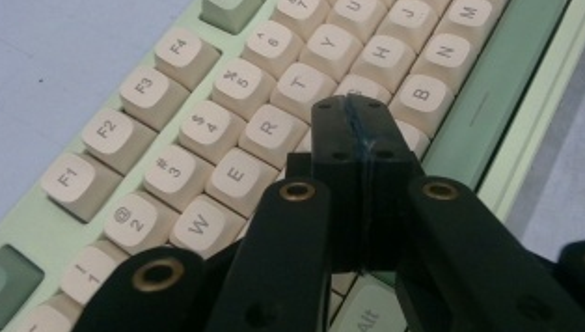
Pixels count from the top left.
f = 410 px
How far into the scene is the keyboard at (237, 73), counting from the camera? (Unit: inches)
5.5 in
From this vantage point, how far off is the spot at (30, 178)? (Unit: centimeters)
18.8 cm
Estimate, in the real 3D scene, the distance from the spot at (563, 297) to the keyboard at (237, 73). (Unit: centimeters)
11.5 cm
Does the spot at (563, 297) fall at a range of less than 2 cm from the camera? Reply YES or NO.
NO
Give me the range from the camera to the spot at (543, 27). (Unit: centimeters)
12.8 cm
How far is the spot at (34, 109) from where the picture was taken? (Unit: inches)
8.1 in
